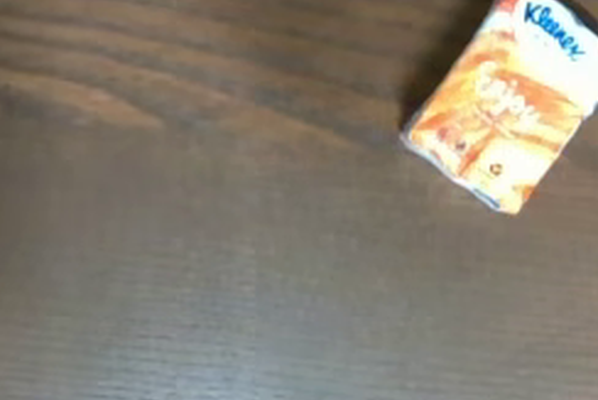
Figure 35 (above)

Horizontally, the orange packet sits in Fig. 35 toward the right.
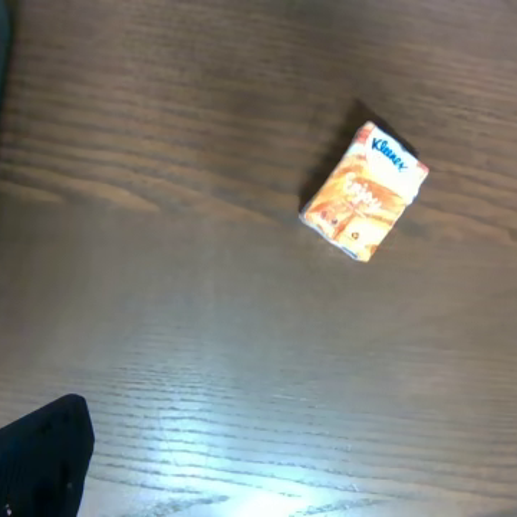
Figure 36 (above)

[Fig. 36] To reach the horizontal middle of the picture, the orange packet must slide left.
